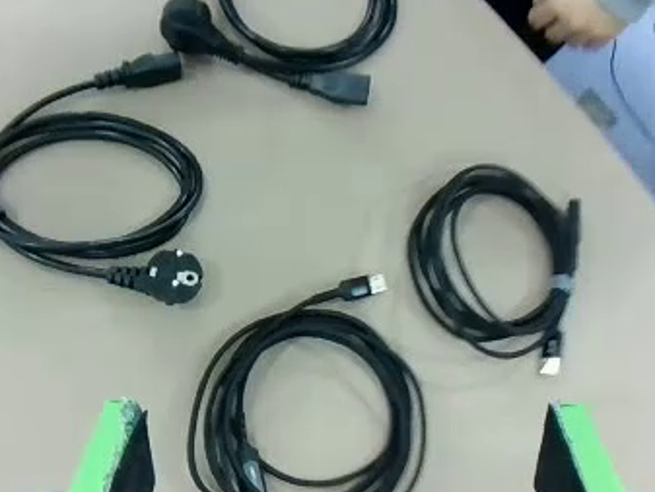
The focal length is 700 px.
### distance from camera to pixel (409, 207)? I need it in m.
Approximately 0.513 meters

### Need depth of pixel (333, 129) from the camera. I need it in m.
Approximately 0.518 meters

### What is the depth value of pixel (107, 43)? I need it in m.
Approximately 0.503 meters

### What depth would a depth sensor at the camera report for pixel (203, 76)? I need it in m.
Approximately 0.511 meters

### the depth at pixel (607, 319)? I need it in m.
Approximately 0.521 meters

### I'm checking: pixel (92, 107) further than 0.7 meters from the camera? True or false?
False

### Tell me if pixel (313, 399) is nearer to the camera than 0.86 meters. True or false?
True

